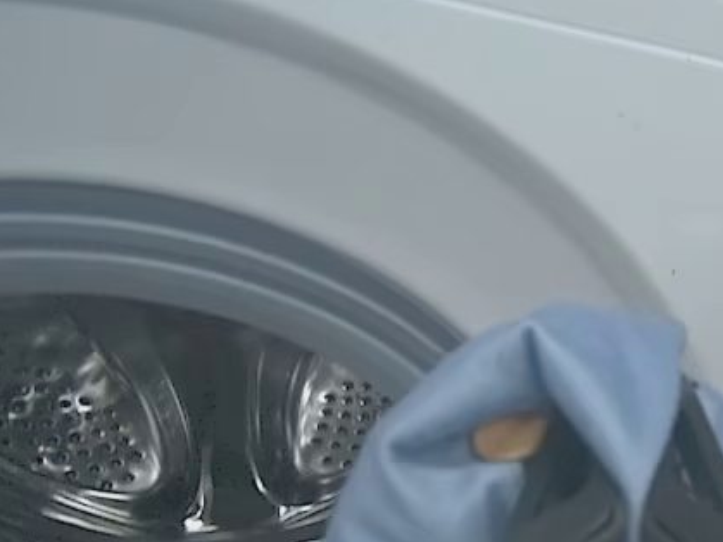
the spot at pixel (7, 185) range from camera (cm): 26
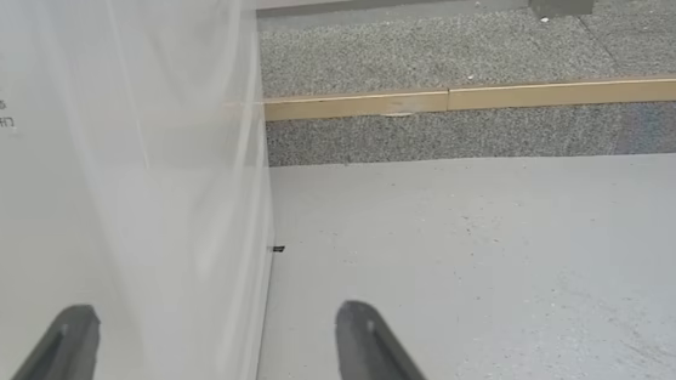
the spot at pixel (158, 198) range from camera (cm): 27
